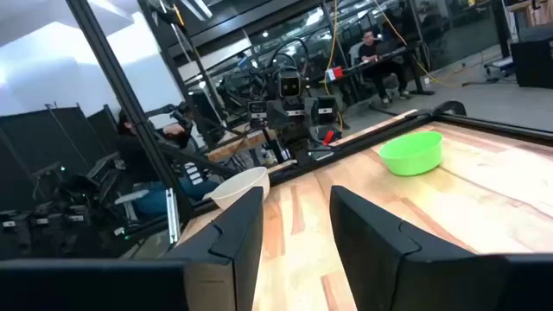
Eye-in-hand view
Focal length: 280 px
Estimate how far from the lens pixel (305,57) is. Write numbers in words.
thirteen feet
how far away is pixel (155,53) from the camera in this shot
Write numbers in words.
eleven feet
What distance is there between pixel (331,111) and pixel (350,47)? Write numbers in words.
twelve feet
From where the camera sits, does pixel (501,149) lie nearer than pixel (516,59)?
yep
